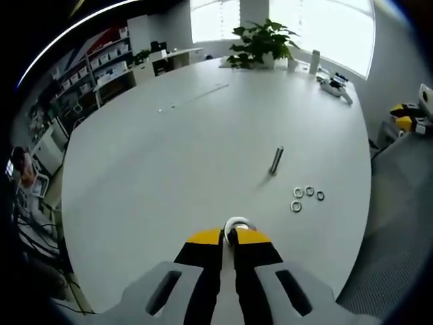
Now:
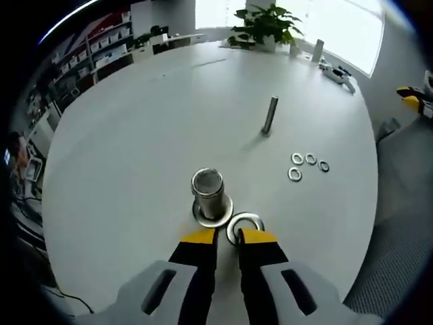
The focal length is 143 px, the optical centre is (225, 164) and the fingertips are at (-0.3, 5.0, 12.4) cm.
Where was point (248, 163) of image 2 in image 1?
[259, 201]
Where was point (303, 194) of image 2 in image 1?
[302, 224]
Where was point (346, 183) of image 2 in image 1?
[339, 208]
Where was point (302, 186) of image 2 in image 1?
[301, 216]
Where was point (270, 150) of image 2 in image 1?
[277, 188]
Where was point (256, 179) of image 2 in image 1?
[266, 213]
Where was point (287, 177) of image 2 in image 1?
[289, 209]
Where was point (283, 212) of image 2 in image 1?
[287, 236]
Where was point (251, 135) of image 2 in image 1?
[260, 175]
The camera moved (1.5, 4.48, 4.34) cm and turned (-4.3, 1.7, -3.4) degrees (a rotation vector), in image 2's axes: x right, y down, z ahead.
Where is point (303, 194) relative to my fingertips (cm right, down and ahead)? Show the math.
Match in image 1: (302, 224)
Lens distortion: too large to triangulate
Depth ≈ 14.4 cm
Right of the camera ≈ 9.0 cm
Down from the camera ≈ 3.5 cm
Offset = (right, down, depth) - fingertips = (9.0, 3.5, 14.4) - (-0.3, 5.0, 12.4) = (9.3, -1.5, 2.0) cm
Would the fingertips close on that exact spot? no
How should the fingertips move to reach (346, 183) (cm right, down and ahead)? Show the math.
Match in image 1: (339, 208)
Lens distortion: too large to triangulate
Depth ≈ 15.1 cm
Right of the camera ≈ 17.7 cm
Down from the camera ≈ 2.8 cm
Offset = (right, down, depth) - fingertips = (17.7, 2.8, 15.1) - (-0.3, 5.0, 12.4) = (18.0, -2.2, 2.7) cm
Would the fingertips close on that exact spot? no
